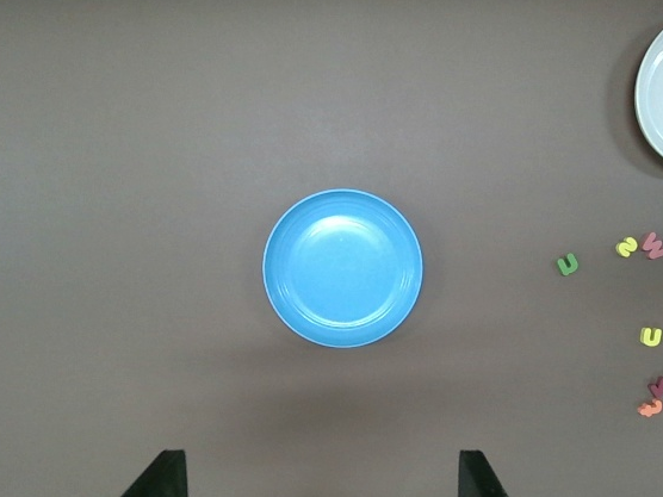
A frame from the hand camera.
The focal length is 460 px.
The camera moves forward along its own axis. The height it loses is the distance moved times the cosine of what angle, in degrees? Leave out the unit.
3
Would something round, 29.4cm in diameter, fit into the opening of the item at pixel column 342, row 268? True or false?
False
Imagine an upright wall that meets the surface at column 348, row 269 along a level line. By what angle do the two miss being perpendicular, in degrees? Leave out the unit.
0
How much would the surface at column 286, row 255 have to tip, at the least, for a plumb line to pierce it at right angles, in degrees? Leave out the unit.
22
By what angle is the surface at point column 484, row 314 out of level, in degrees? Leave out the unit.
0
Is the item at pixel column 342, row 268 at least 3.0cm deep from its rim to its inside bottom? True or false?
False
